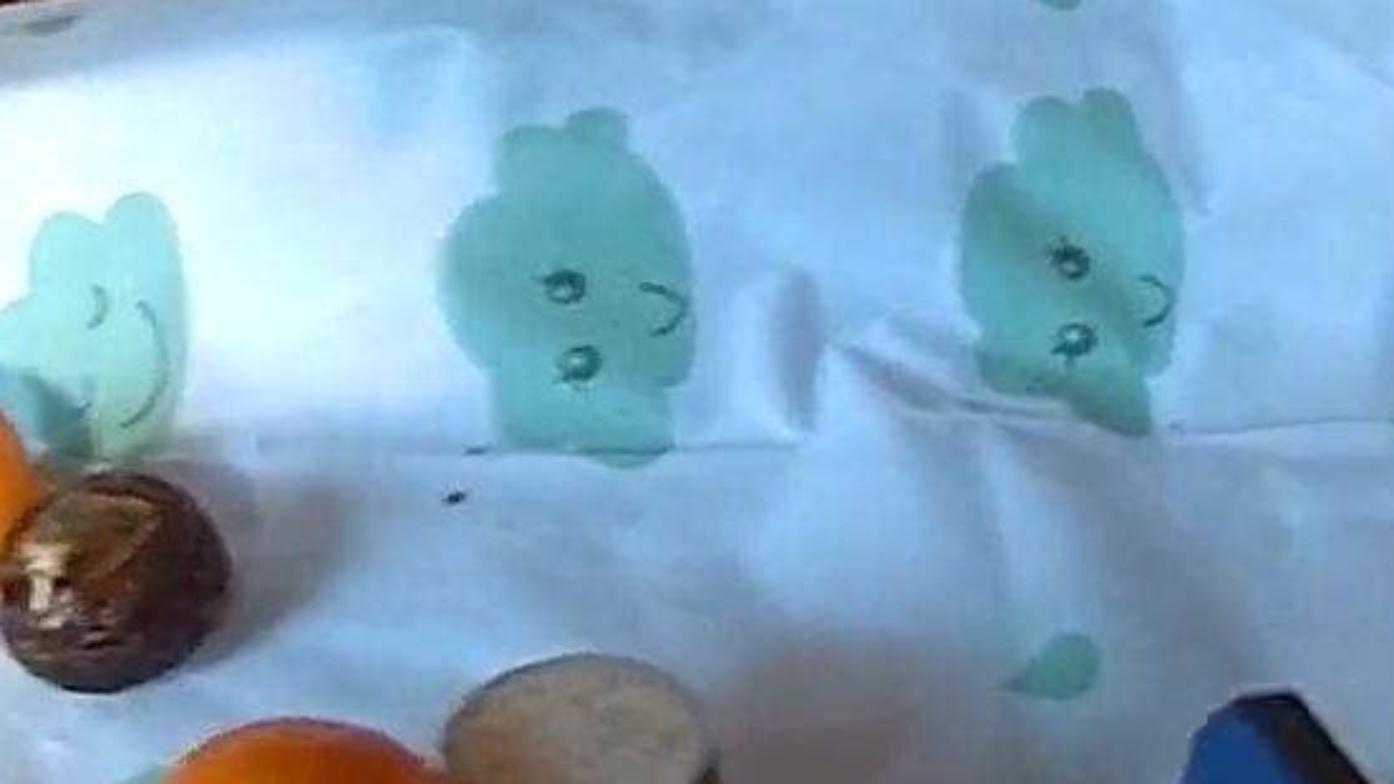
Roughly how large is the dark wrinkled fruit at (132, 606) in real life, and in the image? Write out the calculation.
Real span ≈ 3.3 cm
Endpoints: (36, 510), (186, 660)
Span in the image = √((186 − 36)² + (660 − 510)²) = 212 px
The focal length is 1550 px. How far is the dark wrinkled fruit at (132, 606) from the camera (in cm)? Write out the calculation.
Depth = focal length × real span ÷ span in the image = 1550 × 3.3 ÷ 212 = 24.1 cm
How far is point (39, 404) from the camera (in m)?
0.291
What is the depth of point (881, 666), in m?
0.217
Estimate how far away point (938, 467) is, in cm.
24.6
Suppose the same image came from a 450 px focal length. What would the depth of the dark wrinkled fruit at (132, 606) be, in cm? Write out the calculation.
Depth = focal length × real span ÷ span in the image = 450 × 3.3 ÷ 212 = 7.0 cm
